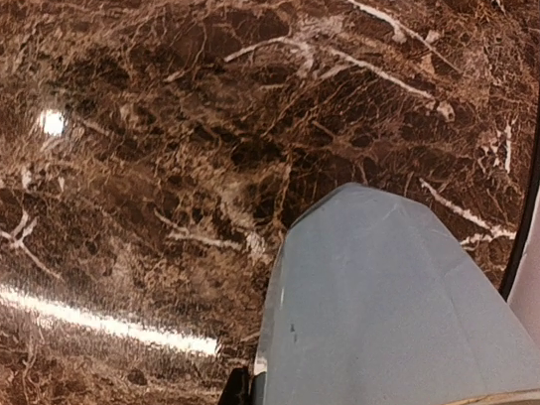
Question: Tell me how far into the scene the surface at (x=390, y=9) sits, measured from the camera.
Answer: Around 206 millimeters.

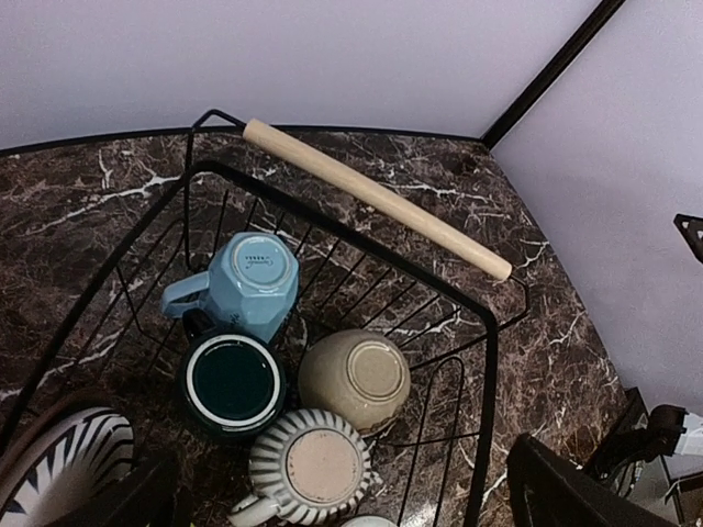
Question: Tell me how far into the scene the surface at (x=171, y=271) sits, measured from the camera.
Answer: Around 387 millimeters.

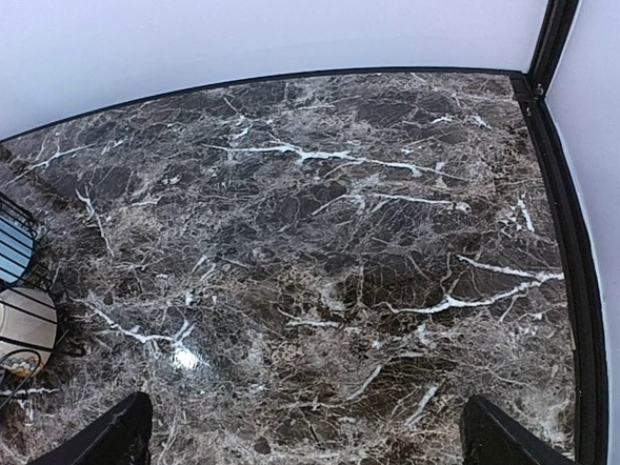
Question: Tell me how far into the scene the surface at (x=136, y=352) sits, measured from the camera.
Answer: Around 346 millimeters.

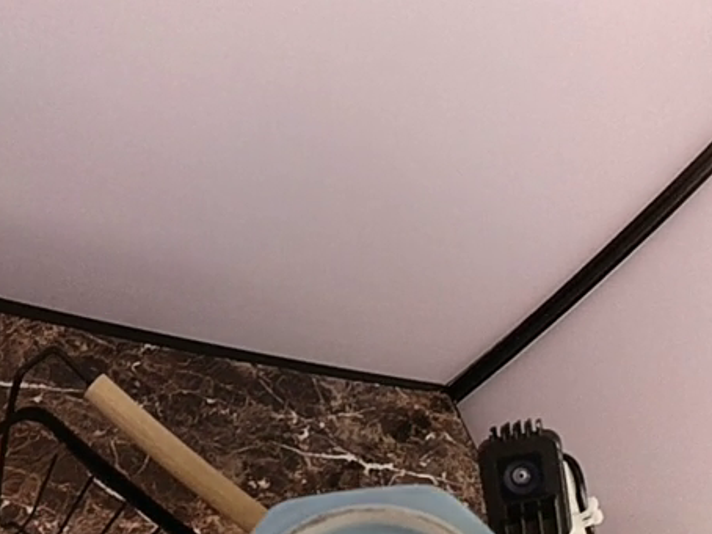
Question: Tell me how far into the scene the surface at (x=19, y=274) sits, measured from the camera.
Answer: Around 484 millimeters.

